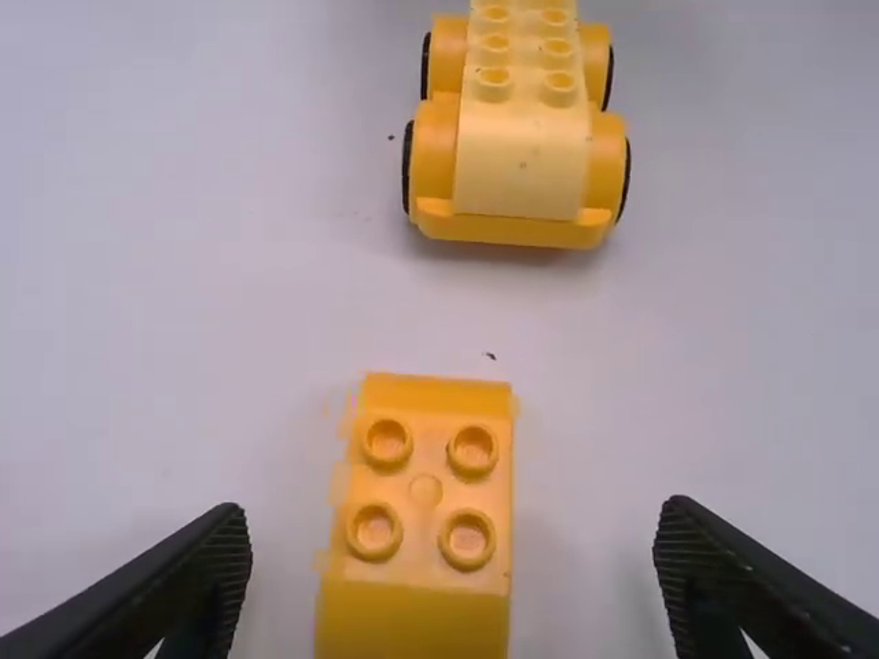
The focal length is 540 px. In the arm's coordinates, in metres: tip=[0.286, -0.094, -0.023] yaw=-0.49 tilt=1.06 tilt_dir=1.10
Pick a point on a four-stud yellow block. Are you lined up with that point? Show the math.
Four-stud yellow block: at (423, 515)
Where the gripper would land, going straight down: (454, 529)
Offset right in the image ≈ -0.005 m
Offset up in the image ≈ 0.001 m
Image right, in the arm's axes = (cos(yaw), sin(yaw)) = (cos(-0.49), sin(-0.49)) = (0.882, -0.471)
Image up, in the arm's axes = (-sin(yaw), cos(yaw)) = (0.471, 0.882)
Move = offset right × image right + offset up × image up = -0.005 × (0.882, -0.471) + 0.001 × (0.471, 0.882) = (-0.004, 0.003) m
New position = tip + move = (0.286, -0.094) + (-0.004, 0.003) = (0.282, -0.091) m
Length of the move = √((-0.004)² + 0.003²) = 0.005 m
Lined up (within 0.02 m)? 0.005 < 0.02, so yes
